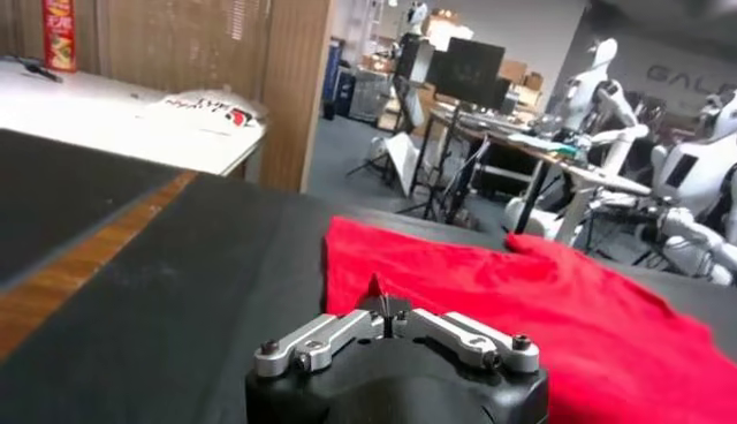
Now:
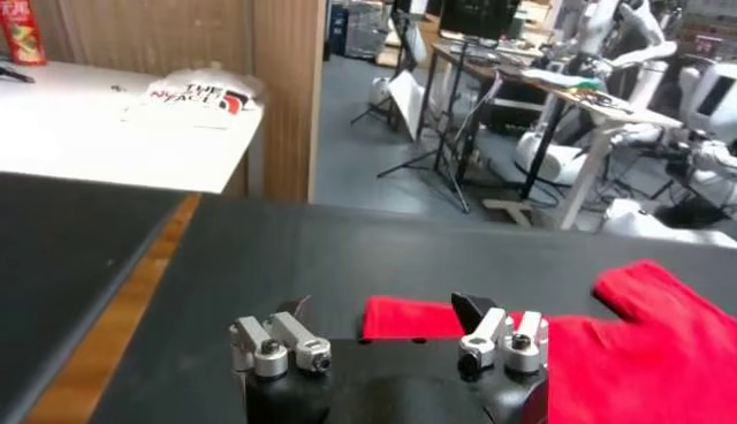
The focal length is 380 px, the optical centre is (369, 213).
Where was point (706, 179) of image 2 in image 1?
[675, 243]
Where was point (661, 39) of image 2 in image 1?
[634, 123]
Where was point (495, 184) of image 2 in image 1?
hidden
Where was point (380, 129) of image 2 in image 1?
[375, 182]
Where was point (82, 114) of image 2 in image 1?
[101, 108]
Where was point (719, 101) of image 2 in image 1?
[684, 176]
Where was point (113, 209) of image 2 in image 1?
[119, 169]
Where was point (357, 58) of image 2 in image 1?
[360, 120]
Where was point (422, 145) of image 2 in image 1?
[413, 201]
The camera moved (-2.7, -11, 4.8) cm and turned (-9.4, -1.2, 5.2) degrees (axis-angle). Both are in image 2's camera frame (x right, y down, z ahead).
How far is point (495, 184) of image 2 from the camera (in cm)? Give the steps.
In image 1: hidden, so can't triangulate
Depth by eye ≈ 258.9 cm
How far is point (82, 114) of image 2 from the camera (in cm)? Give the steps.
In image 1: (101, 108)
Lens distortion: small
Corrected for the turn = (101, 108) rotated by (9.4, 1.2, -5.2) degrees = (87, 66)
Parallax in y = 66 - 114 = -48 px
Pixels from centre = 66 - 213 = -147 px
Depth = (focal length * move down - pixels from centre * move ahead) / parallax = (380 * (-11) - (-147) * 4.8) / (-48) = (-4180 - (-705.6)) / (-48) = -3474.4 / (-48) = 72.4 cm
